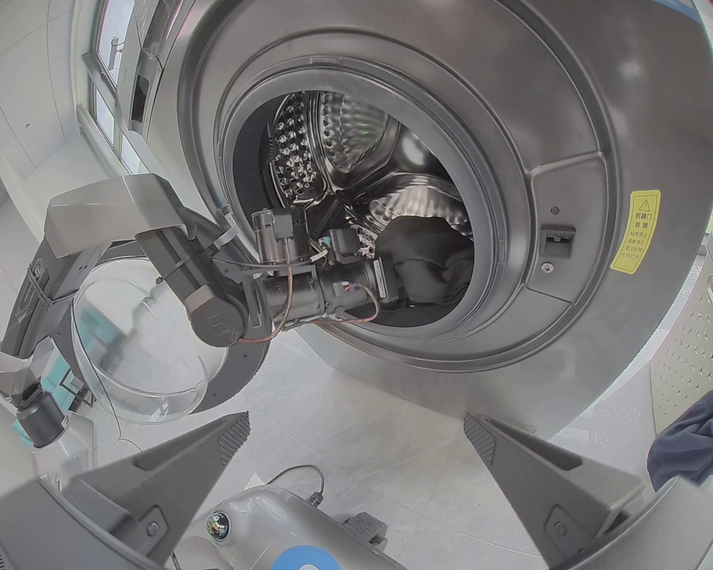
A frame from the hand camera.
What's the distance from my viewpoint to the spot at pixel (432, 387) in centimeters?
37.8 cm
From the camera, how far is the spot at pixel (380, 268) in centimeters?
25.4 cm
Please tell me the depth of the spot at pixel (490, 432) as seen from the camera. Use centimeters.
7.3 cm
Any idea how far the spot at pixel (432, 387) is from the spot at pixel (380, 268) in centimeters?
25.9 cm
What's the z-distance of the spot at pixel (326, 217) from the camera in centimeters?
50.4 cm
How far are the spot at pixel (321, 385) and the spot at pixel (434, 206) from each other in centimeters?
57.3 cm
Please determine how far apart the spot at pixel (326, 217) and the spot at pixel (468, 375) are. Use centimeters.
41.4 cm
